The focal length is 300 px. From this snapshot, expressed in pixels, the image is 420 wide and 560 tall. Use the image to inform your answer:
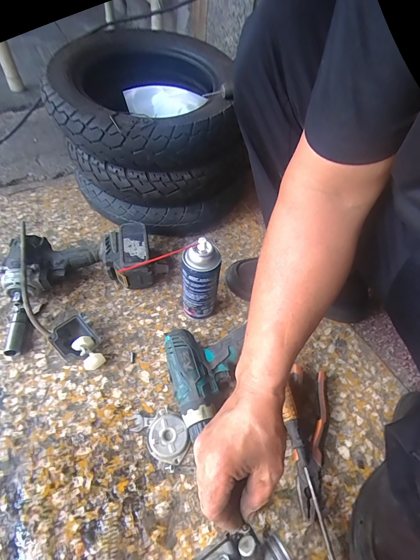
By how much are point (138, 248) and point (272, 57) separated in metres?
0.340

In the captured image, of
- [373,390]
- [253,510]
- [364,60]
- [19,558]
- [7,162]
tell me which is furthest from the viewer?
[7,162]

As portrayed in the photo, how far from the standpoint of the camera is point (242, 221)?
2.253 feet

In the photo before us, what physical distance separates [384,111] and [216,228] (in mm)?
469

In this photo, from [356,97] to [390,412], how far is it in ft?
1.496

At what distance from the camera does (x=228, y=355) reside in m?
0.454

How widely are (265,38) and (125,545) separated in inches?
22.70

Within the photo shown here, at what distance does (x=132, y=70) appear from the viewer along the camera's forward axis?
0.568m

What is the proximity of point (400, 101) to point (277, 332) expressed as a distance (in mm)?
204

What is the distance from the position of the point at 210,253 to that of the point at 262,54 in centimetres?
23.2

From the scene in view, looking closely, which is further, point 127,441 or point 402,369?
point 402,369

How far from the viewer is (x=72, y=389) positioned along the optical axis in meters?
0.452

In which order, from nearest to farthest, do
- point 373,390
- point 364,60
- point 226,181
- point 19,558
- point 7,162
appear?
1. point 364,60
2. point 19,558
3. point 373,390
4. point 226,181
5. point 7,162

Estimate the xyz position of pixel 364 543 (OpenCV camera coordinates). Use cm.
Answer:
(17.8, 30.4, 34.5)

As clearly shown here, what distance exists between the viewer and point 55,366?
1.542 ft

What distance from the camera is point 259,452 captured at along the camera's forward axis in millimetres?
259

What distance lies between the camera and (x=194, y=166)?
0.525 meters

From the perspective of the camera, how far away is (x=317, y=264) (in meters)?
0.285

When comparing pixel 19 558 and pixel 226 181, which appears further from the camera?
pixel 226 181

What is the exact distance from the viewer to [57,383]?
45.5 centimetres

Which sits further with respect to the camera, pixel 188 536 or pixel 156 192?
pixel 156 192

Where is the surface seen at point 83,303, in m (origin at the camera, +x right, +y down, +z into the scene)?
(-0.228, 0.042, 0.538)

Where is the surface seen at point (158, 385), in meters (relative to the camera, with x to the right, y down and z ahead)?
(-0.080, 0.164, 0.464)
